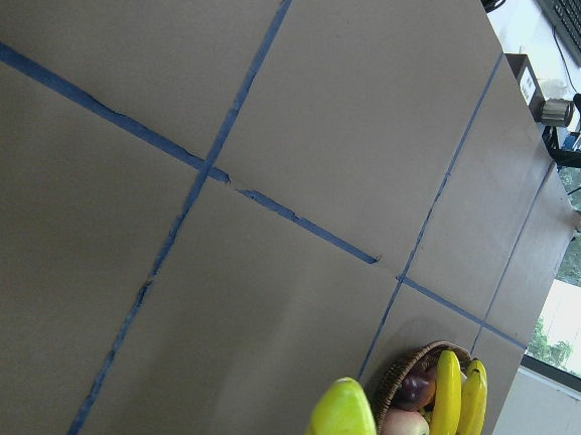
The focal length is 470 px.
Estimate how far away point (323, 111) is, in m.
0.49
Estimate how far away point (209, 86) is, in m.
0.39
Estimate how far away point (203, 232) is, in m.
0.42
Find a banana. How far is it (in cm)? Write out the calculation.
Pixel: (444, 422)
Opposite edges: (434, 406), (461, 411)
Apparent span = sqrt((461 - 434)^2 + (411 - 406)^2) = 27 px
Real span: about 4.3 cm
Depth = focal length * real span / apparent span = 470 * 4.3 / 27 = 74.9 cm
